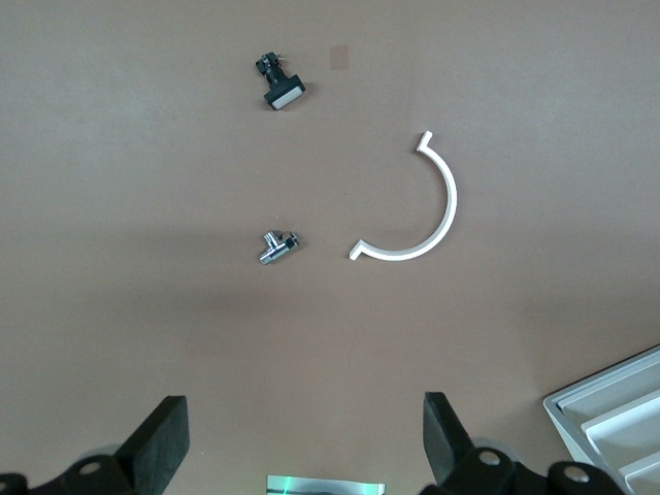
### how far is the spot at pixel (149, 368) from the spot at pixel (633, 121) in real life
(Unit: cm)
About 76.5 cm

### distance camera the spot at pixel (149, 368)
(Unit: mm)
About 619 mm

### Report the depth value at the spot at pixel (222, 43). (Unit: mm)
About 512 mm

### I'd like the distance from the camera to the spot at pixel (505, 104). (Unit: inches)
About 20.1 in

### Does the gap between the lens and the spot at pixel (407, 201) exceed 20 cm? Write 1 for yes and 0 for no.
1

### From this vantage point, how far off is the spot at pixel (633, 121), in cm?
About 50.6 cm

